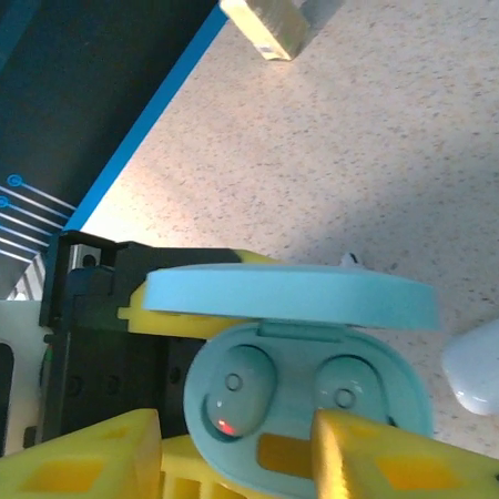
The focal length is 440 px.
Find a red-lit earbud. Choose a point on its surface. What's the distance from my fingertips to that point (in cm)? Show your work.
Where the fingertips would meet: pixel (237, 431), depth ≈ 9.3 cm
Red-lit earbud: pixel (232, 401), depth ≈ 10.2 cm
Forward = object depth − fingertip depth = 10.2 − 9.3 = 0.9 cm
Right of the fingertips ≈ -0.1 cm
Down from the fingertips ≈ -0.4 cm
Total distance = √(forward² + right² + down²) = √(0.9² + (-0.1)² + (-0.4)²) = 1.0 cm
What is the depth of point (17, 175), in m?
0.59
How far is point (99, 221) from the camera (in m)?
0.58
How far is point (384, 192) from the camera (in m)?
0.33
